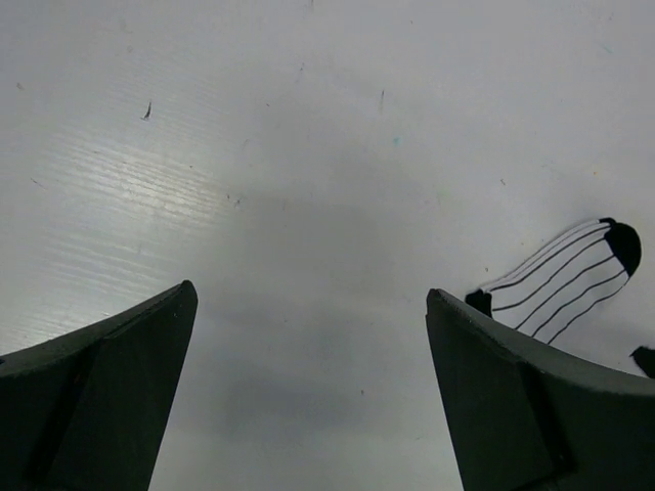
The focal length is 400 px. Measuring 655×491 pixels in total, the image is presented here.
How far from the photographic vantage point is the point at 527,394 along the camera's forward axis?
7.4 cm

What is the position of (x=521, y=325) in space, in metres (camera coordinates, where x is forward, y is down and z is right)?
(0.338, 0.066, 0.166)

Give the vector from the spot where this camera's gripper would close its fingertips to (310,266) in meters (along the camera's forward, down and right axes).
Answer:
(0.134, -0.005, -0.005)

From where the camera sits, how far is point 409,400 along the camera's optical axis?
0.306m

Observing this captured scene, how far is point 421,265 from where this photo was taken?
310 mm

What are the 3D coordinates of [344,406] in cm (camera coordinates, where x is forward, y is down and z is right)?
(29.0, 11.5, 1.3)

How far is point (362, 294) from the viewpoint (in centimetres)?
29.5

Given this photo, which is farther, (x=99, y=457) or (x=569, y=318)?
(x=569, y=318)

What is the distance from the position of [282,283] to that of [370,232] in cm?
7.5

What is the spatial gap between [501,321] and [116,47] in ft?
1.134

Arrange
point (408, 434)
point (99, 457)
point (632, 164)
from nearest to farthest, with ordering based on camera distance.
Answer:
point (99, 457)
point (408, 434)
point (632, 164)

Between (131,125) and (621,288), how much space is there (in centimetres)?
43.8

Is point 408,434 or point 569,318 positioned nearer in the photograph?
point 408,434

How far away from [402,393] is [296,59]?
0.843 ft

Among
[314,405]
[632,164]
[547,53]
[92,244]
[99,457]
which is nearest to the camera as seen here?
[99,457]

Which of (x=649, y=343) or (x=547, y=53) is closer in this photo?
(x=547, y=53)

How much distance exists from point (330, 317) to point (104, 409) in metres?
0.205

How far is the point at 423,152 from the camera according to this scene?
312 millimetres

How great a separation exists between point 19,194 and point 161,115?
0.307 ft

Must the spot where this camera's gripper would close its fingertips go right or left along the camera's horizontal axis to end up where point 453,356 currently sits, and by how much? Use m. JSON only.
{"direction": "right", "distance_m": 0.043}

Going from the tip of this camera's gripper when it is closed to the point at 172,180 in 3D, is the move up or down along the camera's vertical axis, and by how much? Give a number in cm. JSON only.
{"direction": "up", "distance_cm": 6.1}

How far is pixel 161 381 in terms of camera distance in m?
0.120

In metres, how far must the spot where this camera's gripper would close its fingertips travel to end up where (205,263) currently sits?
0.134

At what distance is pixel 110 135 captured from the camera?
0.803 ft

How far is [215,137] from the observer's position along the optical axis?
0.264 m

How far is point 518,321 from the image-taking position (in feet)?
1.108

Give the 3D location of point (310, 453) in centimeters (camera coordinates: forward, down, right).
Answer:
(28.1, 14.5, -1.1)
